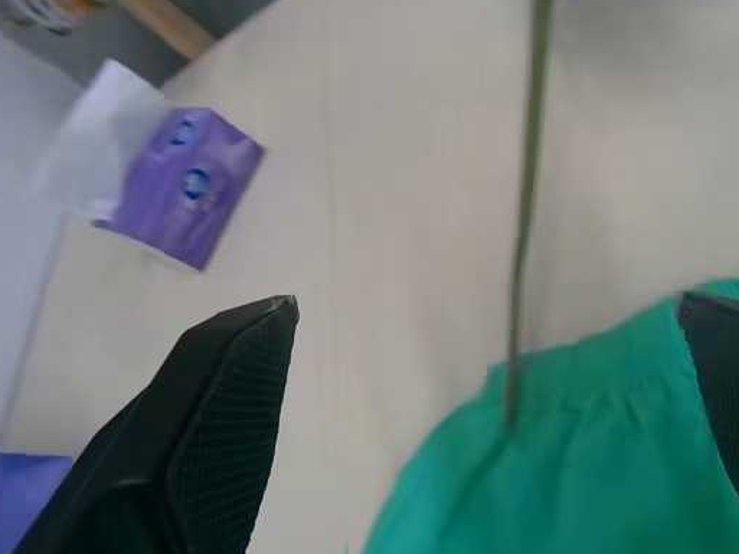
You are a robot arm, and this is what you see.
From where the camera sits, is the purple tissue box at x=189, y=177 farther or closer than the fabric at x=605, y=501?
farther
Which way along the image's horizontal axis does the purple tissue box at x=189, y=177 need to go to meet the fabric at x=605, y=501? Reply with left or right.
right
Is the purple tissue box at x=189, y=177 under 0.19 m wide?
yes
